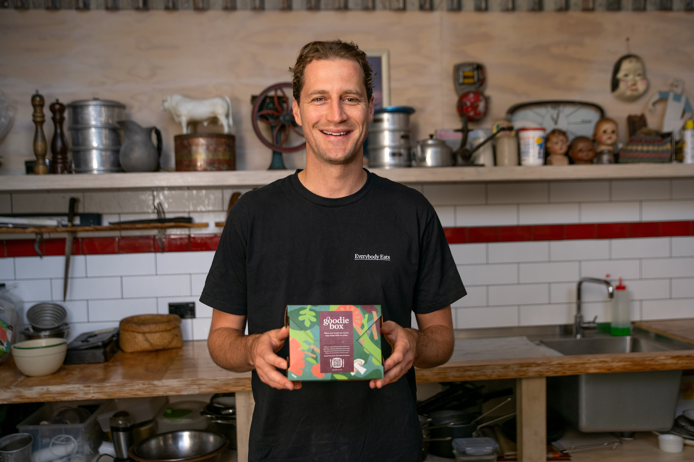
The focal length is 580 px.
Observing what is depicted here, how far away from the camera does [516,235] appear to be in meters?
2.85

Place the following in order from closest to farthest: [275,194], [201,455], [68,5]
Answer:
[275,194]
[201,455]
[68,5]

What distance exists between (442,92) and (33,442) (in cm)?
233

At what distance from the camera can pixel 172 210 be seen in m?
2.72

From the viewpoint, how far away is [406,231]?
1.43 metres

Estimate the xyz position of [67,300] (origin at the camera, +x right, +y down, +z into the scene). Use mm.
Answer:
(-1286, 322, 2670)

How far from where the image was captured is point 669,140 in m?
2.66

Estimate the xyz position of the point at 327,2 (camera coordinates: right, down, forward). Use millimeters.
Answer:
(-92, -1079, 2746)

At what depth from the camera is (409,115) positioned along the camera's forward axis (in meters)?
2.68

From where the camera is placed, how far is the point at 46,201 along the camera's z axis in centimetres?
266

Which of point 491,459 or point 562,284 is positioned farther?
point 562,284

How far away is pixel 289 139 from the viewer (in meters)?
2.76

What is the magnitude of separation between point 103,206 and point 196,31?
919 mm

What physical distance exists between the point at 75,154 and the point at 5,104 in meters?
0.50

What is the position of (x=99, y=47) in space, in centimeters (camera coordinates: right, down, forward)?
(-114, -84, 267)

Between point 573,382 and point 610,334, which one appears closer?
point 573,382

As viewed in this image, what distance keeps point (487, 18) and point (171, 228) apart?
1.83 m

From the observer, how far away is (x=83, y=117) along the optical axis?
8.00ft

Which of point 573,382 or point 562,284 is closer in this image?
point 573,382

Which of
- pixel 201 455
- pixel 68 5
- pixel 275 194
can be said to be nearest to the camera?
pixel 275 194

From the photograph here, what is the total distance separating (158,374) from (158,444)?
0.30 meters

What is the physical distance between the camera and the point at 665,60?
291cm

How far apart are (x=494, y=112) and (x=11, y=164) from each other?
89.8 inches
